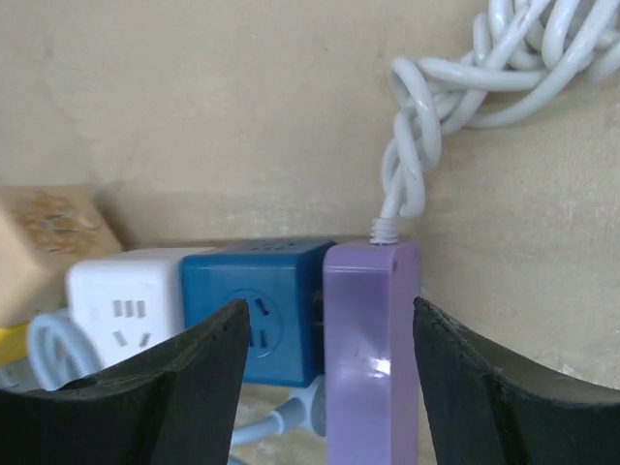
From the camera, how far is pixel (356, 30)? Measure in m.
Roughly 0.216 m.
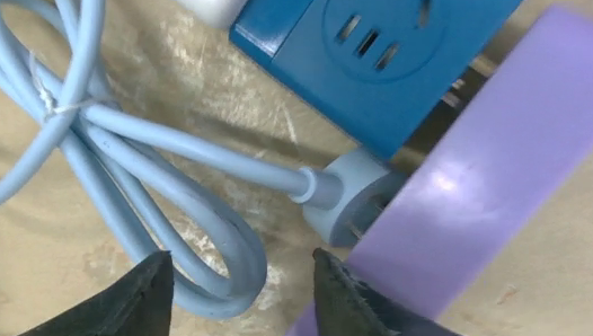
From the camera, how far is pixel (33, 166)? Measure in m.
Roughly 0.155 m.
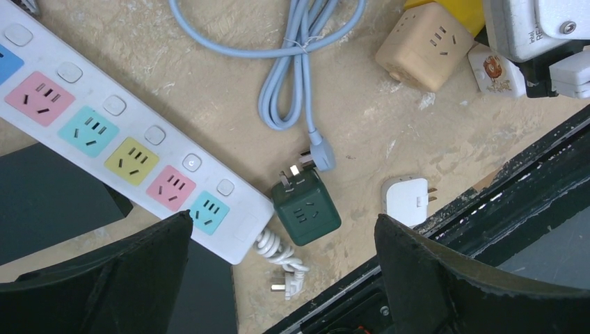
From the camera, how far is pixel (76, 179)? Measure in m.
Roughly 0.291 m.
